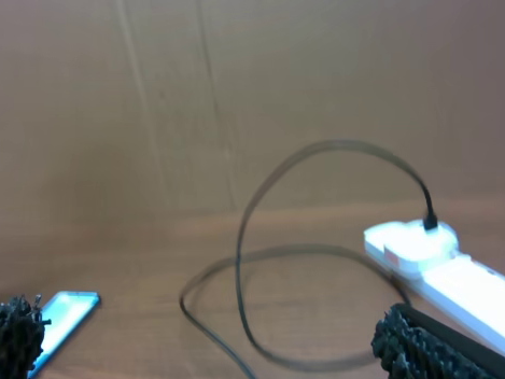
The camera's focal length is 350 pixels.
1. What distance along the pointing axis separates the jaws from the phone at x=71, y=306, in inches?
11.3 in forward.
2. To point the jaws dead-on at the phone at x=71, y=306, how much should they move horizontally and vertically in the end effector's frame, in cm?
It's 19.7 cm left and 26.1 cm down.
